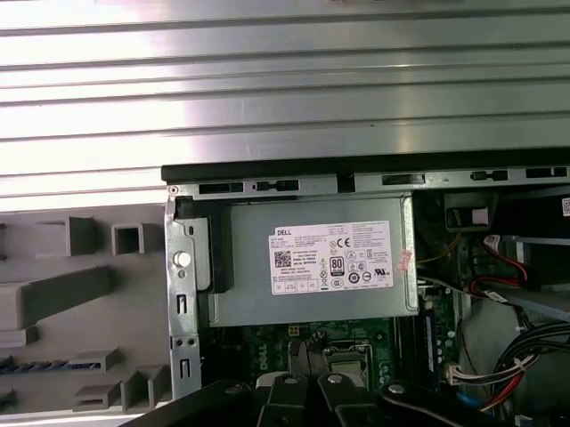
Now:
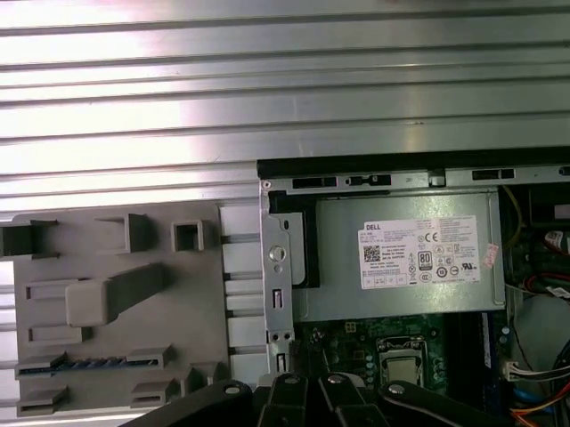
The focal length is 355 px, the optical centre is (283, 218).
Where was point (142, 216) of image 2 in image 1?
[89, 219]
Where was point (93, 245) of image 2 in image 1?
[39, 248]
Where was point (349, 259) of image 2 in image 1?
[260, 264]
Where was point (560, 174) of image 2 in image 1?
[471, 179]
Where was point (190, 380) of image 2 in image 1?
[131, 383]
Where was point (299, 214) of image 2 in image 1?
[204, 220]
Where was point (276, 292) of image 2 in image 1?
[180, 297]
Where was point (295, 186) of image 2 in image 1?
[201, 191]
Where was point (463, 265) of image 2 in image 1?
[376, 271]
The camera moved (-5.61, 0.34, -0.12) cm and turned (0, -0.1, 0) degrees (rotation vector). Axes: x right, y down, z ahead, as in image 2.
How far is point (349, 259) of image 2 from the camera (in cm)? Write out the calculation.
Match in image 1: (260, 264)
Lens distortion: small
With the camera's turn undone = (260, 264) rotated by (0, 0.1, 0) degrees = (261, 264)
Shift in x = 261 - 349 = -88 px
Pixels from centre = 261 - 283 = -22 px
Depth = (focal length * move right - pixels from centre * move ahead) / shift = (355 * (-5.61) - (-22) * (-0.12)) / (-88) = (-1991.55 - 2.64) / (-88) = -1994.19 / (-88) = 22.7 cm
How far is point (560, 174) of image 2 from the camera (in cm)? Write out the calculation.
Match in image 1: (471, 179)
Lens distortion: small
With the camera's turn undone = (471, 179) rotated by (0, 0.1, 0) degrees = (472, 179)
Shift in x = 472 - 560 = -88 px
Pixels from centre = 472 - 283 = 189 px
Depth = (focal length * move right - pixels from centre * move ahead) / shift = (355 * (-5.61) - 189 * (-0.12)) / (-88) = (-1991.55 - (-22.68)) / (-88) = -1968.87 / (-88) = 22.4 cm
